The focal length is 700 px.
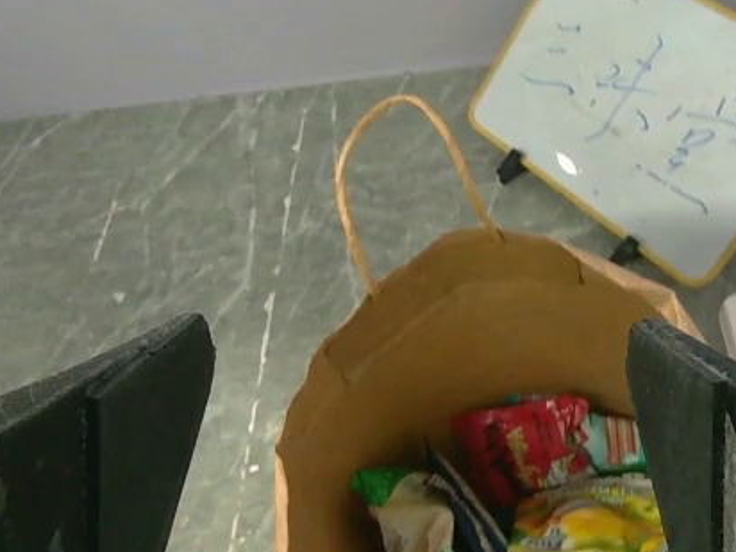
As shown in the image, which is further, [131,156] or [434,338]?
[131,156]

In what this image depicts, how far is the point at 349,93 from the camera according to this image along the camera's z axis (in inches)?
32.39

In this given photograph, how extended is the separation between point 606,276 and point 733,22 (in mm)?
361

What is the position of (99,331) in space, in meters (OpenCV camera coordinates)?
(-0.281, 0.057, 0.775)

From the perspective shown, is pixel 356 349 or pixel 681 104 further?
pixel 681 104

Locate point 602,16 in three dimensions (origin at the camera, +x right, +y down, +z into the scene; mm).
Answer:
(218, -241, 624)

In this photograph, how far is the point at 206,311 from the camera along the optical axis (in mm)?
746

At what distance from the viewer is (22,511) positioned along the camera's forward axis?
89 mm

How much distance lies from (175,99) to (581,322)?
664mm

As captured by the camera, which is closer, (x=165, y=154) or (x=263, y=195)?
(x=263, y=195)

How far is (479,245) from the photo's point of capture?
36.4 centimetres

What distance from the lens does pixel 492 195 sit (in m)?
0.706

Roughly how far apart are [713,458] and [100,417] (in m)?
0.091

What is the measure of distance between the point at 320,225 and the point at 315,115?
0.152 m

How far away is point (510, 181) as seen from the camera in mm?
699

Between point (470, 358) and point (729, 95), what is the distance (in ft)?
1.079

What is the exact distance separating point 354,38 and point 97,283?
15.44 inches

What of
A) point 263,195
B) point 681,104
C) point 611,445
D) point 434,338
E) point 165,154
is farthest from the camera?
point 165,154

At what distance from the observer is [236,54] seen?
827 millimetres

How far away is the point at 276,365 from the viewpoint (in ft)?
2.281

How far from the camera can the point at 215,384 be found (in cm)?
70.3

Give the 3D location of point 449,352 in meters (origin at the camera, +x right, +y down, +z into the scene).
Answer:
(0.051, 0.048, 0.438)

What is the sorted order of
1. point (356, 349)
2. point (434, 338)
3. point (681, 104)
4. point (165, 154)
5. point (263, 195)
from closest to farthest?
point (356, 349)
point (434, 338)
point (681, 104)
point (263, 195)
point (165, 154)
